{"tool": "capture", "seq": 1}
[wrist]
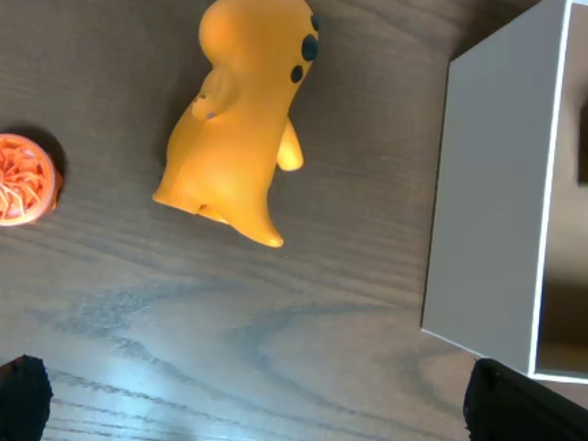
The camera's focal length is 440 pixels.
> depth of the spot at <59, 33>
262 millimeters
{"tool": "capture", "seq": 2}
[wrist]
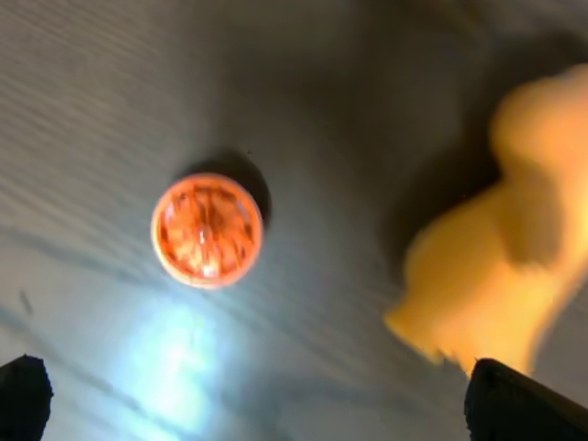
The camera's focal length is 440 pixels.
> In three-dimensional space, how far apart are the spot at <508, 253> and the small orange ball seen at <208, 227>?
121 millimeters
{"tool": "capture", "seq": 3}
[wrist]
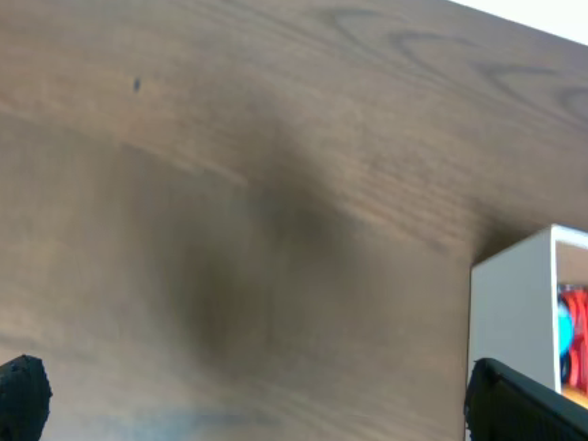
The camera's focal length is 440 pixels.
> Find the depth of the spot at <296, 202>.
410 millimeters
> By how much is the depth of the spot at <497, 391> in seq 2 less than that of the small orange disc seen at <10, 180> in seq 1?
145 millimeters
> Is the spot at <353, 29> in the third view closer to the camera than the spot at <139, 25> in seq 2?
nope
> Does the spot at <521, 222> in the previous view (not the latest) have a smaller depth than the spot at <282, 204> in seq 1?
yep
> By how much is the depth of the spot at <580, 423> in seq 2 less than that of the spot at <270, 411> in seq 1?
218 millimeters
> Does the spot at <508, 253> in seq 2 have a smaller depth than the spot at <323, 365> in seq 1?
yep
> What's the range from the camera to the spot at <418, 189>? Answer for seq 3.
445 millimeters
